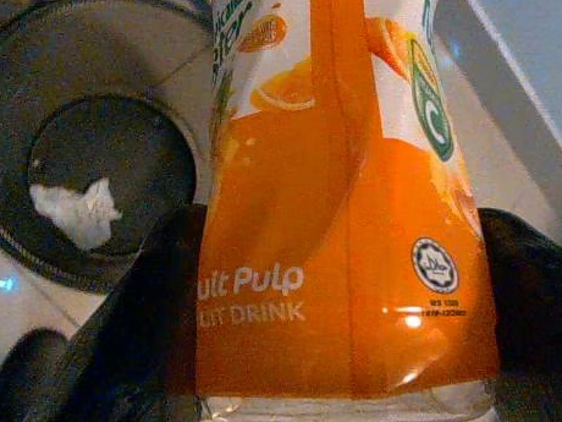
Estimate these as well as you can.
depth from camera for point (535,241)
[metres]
I'd estimate 0.07 metres.
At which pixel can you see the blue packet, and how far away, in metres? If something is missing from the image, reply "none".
none
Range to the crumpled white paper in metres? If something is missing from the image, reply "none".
Close to 0.58 metres.
